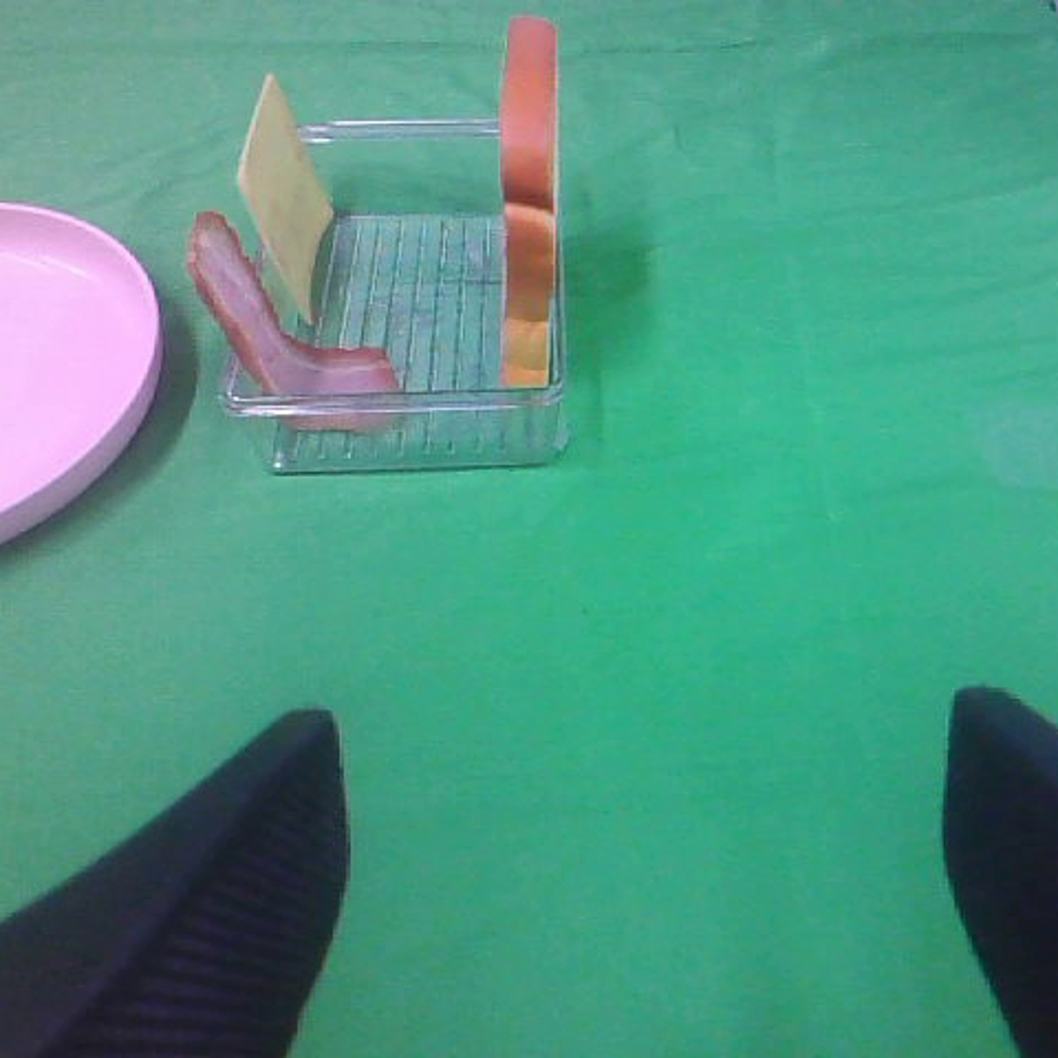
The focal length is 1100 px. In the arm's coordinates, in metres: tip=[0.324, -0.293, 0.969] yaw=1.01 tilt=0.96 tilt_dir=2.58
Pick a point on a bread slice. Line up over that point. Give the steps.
Bread slice: at (527, 199)
Where the gripper would land: below the picture
Error right in the picture ≈ -0.034 m
Error up in the picture ≈ 0.281 m
Picture right, in the arm's axes = (cos(yaw), sin(yaw)) = (cos(1.01), sin(1.01)) = (0.532, 0.847)
Picture up, in the arm's axes = (-sin(yaw), cos(yaw)) = (-0.847, 0.532)
Move = error right · picture right + error up · picture up = -0.034 · (0.532, 0.847) + 0.281 · (-0.847, 0.532) = (-0.256, 0.121) m
Target = tip + move = (0.324, -0.293) + (-0.256, 0.121) = (0.068, -0.172) m
Length of the move = √((-0.256)² + 0.121²) = 0.283 m
Lined up before moving (within 0.02 m)? 0.283 ≥ 0.02, so no
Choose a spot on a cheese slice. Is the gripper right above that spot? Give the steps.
Cheese slice: at (285, 192)
Where the gripper would land: below the picture
Error right in the picture ≈ -0.151 m
Error up in the picture ≈ 0.356 m
Picture right, in the arm's axes = (cos(yaw), sin(yaw)) = (cos(1.01), sin(1.01)) = (0.532, 0.847)
Picture up, in the arm's axes = (-sin(yaw), cos(yaw)) = (-0.847, 0.532)
Move = error right · picture right + error up · picture up = -0.151 · (0.532, 0.847) + 0.356 · (-0.847, 0.532) = (-0.382, 0.061) m
Target = tip + move = (0.324, -0.293) + (-0.382, 0.061) = (-0.058, -0.232) m
Length of the move = √((-0.382)² + 0.061²) = 0.387 m
Lined up (within 0.02 m)? 0.387 ≥ 0.02, so no
